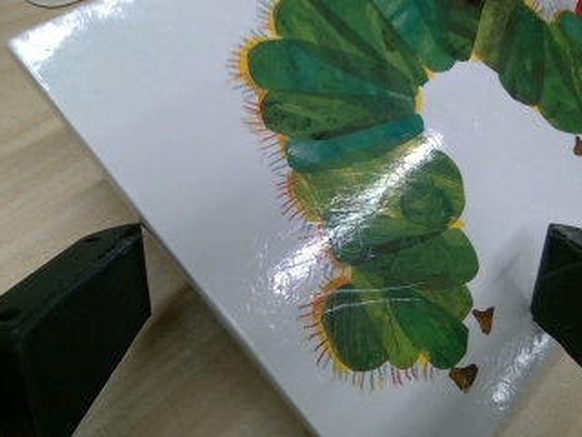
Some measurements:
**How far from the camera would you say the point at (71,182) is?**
11.6 centimetres.

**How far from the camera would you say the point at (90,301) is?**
6.6 centimetres.

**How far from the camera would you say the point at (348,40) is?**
9.5 centimetres.

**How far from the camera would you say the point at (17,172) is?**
11.6 centimetres.

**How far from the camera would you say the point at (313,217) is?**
8.2 centimetres.

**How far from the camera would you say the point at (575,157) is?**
10.5 centimetres.

